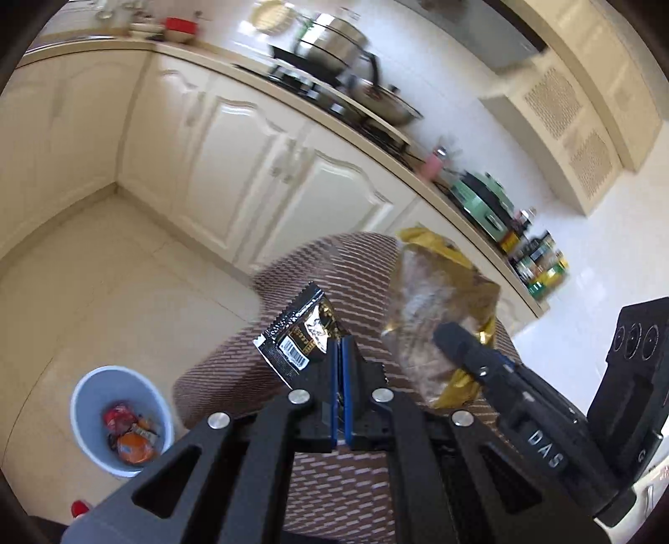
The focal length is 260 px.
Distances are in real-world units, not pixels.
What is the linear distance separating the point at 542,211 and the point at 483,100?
74.5 centimetres

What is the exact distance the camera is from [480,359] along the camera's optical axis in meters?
0.11

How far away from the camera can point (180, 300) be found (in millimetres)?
860

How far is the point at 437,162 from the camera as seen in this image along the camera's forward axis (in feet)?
3.34

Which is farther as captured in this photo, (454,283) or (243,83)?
(243,83)

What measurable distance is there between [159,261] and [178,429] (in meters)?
0.68

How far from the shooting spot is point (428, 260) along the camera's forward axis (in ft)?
0.47

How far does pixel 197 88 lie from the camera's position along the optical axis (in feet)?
2.03

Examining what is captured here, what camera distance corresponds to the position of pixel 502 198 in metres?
0.80

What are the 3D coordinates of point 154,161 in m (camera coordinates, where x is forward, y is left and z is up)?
(0.799, 0.775, 0.498)

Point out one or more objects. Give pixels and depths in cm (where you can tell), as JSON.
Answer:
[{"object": "light blue bin", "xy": [121, 420]}, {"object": "small black wrapper", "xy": [302, 334], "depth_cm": 13.4}]

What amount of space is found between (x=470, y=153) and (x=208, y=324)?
4.722ft

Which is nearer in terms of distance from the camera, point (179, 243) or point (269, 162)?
point (269, 162)

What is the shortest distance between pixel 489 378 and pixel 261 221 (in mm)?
903

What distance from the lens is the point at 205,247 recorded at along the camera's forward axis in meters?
1.02

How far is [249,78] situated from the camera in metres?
0.59

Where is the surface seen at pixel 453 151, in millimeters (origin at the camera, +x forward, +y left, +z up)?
(1066, -579, 632)
